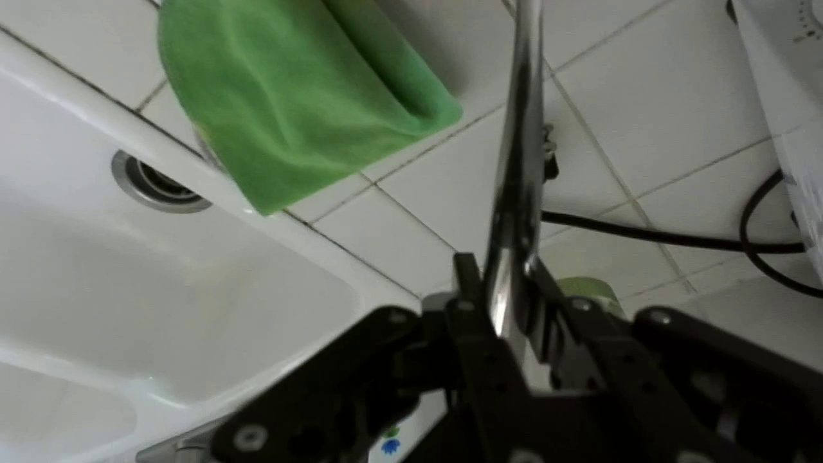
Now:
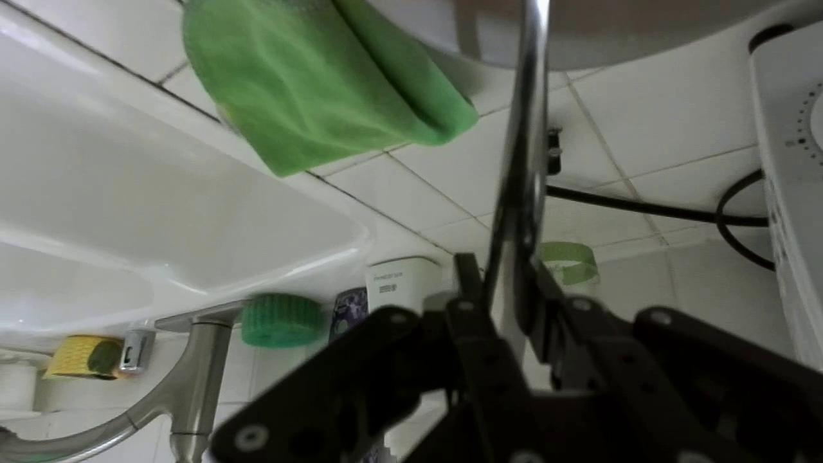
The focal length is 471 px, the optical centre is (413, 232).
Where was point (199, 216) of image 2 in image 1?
[193, 324]
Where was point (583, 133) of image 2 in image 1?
[577, 140]
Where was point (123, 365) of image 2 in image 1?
out of view
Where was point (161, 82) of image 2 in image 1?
[139, 109]
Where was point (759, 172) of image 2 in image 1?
[776, 174]
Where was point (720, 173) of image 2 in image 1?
[733, 183]
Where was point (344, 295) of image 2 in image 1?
hidden
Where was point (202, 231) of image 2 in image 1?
[194, 339]
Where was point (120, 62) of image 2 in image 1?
[98, 85]
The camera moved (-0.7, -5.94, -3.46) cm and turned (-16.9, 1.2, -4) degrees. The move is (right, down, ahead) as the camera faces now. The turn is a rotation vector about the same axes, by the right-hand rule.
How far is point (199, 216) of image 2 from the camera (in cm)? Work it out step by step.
In image 1: (193, 324)
Lens distortion: small
Corrected for the turn = (193, 324) rotated by (16.9, -1.2, 4) degrees = (182, 168)
Disparity in y = 168 − 216 = -48 px
Pixels from centre = 168 − 232 = -64 px
Depth = (focal length × move down − pixels from centre × move ahead) ÷ disparity = (471 × (-5.94) − (-64) × (-3.46)) ÷ (-48) = (-2797.74 − 221.44) ÷ (-48) = -3019.18 ÷ (-48) = 62.9 cm
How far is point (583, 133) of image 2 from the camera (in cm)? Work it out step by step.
In image 1: (577, 140)
Lens distortion: small
Corrected for the turn = (577, 140) rotated by (16.9, -1.2, 4) degrees = (594, -3)
Disparity in y = -3 − 133 = -136 px
Pixels from centre = -3 − 232 = -235 px
Depth = (focal length × move down − pixels from centre × move ahead) ÷ disparity = (471 × (-5.94) − (-235) × (-3.46)) ÷ (-136) = (-2797.74 − 813.1) ÷ (-136) = -3610.84 ÷ (-136) = 26.6 cm
